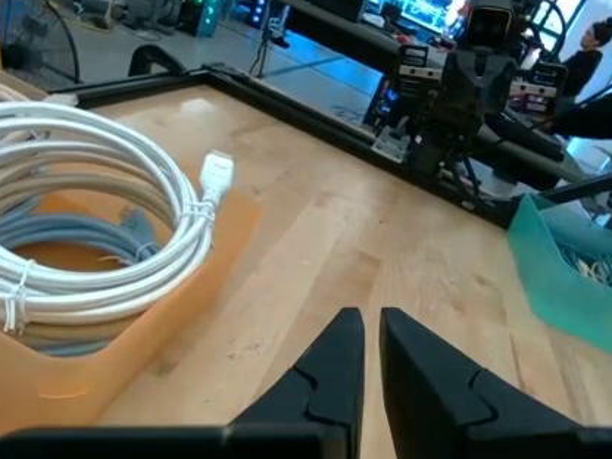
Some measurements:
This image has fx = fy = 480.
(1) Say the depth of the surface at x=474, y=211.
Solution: Looks like 27.9 inches.
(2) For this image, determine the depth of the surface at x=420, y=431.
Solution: Looks like 2.9 inches.
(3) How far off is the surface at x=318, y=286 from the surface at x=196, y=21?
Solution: Around 201.8 inches.
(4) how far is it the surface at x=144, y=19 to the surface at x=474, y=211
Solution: ~190.3 inches
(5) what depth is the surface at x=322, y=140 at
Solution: Around 29.0 inches.
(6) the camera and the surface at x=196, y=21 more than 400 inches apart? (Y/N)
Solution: N
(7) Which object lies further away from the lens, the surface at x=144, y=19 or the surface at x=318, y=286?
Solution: That would be the surface at x=144, y=19.
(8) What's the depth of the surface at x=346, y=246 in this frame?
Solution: It's 18.4 inches away.
